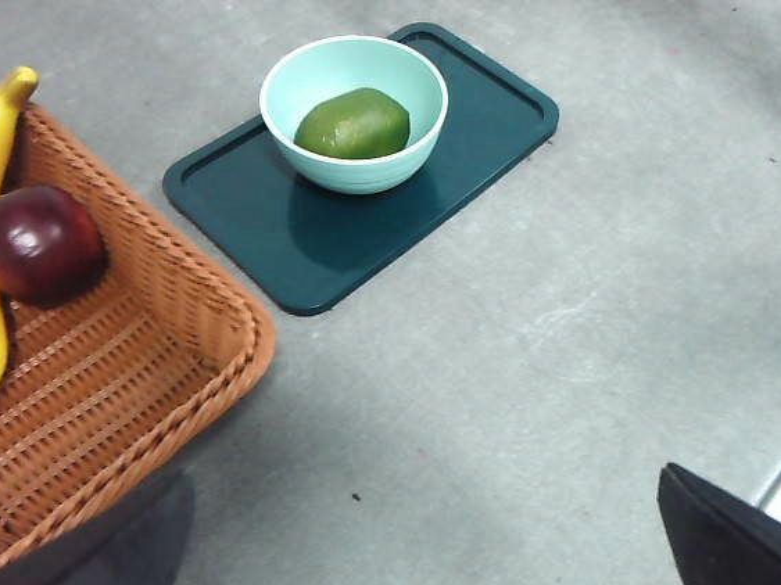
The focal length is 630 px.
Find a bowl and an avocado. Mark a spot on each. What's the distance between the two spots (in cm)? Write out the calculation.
Bowl: pixel (333, 65), depth ≈ 44.1 cm
Avocado: pixel (361, 124), depth ≈ 41.5 cm
Offset across the image ≈ 5.4 cm
Depth offset = 44.1 - 41.5 = 2.6 cm
Distance = sqrt(offset across the image^2 + depth offset^2) = sqrt(5.4^2 + 2.6^2) = 6.0 cm
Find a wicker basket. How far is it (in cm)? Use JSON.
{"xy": [124, 370], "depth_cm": 36.7}
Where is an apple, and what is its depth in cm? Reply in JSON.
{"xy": [40, 252], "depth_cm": 34.3}
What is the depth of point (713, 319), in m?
0.406
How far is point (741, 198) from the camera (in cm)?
46.0
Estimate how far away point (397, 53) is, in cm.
43.6
